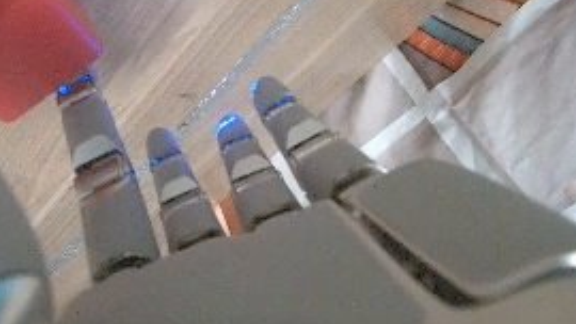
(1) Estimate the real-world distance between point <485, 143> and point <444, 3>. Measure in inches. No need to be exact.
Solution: 5in
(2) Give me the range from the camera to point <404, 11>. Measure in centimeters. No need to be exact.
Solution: Its depth is about 46cm.
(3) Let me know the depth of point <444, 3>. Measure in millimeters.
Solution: Roughly 523mm from the viewpoint.
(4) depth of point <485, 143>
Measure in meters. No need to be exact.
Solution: That's 0.51m.
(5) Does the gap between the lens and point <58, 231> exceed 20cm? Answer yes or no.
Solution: yes
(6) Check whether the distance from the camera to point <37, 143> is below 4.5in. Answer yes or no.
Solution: no
